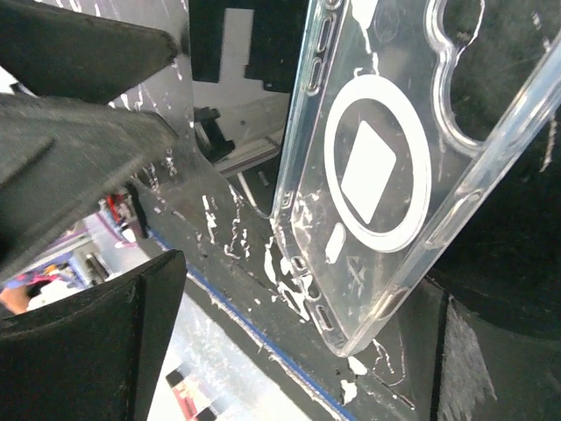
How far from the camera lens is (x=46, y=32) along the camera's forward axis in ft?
0.611

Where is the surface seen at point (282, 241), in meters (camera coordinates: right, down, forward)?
(0.002, 0.017, 0.207)

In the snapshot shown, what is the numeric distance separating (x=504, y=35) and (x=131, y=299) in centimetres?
11.6

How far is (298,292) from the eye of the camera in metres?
0.225

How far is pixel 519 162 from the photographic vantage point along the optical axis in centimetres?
9.7

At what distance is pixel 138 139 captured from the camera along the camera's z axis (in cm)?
12.3

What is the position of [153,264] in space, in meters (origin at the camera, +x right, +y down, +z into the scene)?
(-0.041, 0.018, 0.127)

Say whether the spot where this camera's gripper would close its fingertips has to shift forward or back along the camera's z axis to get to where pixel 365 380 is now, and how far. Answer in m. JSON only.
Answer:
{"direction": "forward", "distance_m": 0.065}

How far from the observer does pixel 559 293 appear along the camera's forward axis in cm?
10.4

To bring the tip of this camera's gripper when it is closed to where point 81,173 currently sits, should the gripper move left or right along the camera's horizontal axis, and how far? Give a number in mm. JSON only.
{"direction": "left", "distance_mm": 66}

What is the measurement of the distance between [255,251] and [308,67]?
0.138 metres

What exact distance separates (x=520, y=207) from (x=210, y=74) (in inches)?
5.86

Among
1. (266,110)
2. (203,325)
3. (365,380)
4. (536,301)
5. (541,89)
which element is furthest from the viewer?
(203,325)

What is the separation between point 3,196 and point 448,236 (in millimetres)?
134

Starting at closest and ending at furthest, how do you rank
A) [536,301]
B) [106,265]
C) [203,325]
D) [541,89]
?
[541,89] → [536,301] → [203,325] → [106,265]

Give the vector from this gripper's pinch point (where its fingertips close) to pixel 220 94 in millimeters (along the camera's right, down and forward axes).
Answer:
(-32, -77, 42)

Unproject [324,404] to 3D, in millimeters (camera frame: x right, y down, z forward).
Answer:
(32, 141, 272)

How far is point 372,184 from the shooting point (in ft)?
0.442

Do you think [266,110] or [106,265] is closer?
[266,110]

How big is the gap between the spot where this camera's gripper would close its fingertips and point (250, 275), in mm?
123

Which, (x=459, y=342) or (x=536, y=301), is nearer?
(x=459, y=342)

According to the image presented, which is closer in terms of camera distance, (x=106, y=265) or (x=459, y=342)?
(x=459, y=342)

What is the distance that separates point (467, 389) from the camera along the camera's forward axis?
0.258 ft

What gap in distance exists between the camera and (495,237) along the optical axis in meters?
0.112

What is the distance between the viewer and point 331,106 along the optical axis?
135mm

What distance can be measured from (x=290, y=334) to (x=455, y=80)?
8.14 inches

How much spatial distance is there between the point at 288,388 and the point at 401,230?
232 millimetres
